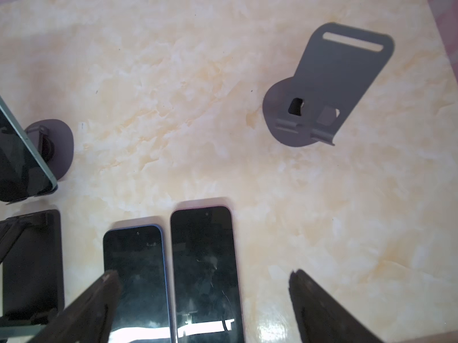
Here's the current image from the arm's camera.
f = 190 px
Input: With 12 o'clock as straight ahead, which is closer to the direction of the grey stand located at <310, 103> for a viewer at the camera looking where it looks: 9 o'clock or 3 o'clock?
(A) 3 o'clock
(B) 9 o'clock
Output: A
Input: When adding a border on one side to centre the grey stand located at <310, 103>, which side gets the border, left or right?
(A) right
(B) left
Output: A
